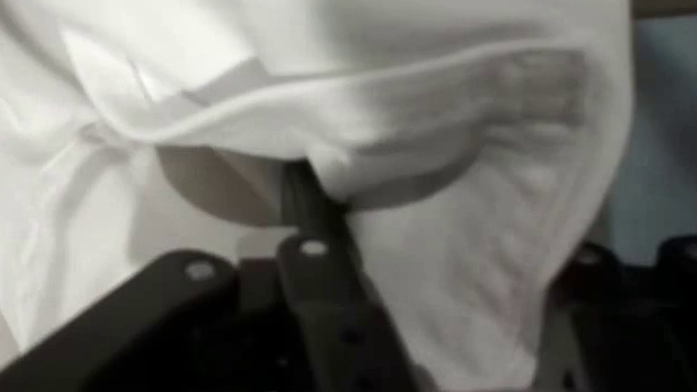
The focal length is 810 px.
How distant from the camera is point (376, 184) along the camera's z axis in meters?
0.147

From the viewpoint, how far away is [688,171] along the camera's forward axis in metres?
0.213

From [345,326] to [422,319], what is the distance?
4.3cm

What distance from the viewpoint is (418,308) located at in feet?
0.474

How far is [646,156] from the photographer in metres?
0.214

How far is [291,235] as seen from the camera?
0.465ft

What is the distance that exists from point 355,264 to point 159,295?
3.2cm

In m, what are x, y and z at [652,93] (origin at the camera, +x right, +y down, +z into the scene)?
(0.073, -0.026, 0.210)

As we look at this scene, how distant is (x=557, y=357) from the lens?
10.5 cm

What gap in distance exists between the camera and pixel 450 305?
0.446ft

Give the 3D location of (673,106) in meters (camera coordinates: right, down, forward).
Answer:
(0.077, -0.022, 0.210)

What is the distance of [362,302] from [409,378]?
17 mm

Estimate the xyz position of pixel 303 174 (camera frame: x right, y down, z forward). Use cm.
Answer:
(-0.9, -0.4, 16.1)

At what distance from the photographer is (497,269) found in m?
0.130

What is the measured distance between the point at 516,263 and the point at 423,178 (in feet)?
0.076

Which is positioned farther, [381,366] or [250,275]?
[250,275]

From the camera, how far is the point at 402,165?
14.3 cm

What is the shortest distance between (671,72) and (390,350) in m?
0.139
